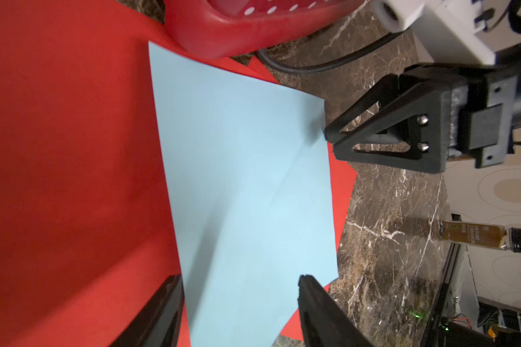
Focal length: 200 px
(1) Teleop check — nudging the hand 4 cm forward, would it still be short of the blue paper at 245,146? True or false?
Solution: True.
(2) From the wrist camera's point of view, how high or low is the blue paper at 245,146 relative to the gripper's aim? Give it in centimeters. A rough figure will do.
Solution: 4 cm up.
